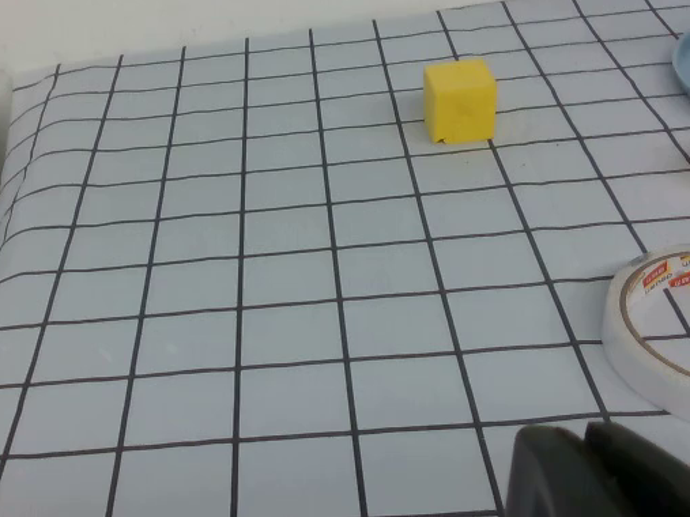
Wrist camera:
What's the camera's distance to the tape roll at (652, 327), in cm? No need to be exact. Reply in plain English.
From where the picture was taken, the tape roll at (652, 327) is about 35 cm away.
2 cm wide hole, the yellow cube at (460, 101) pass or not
nope
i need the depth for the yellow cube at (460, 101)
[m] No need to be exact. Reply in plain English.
The yellow cube at (460, 101) sits 0.47 m from the camera.
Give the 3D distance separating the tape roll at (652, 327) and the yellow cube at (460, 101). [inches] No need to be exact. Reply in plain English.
The direct distance between the tape roll at (652, 327) and the yellow cube at (460, 101) works out to 7 in.
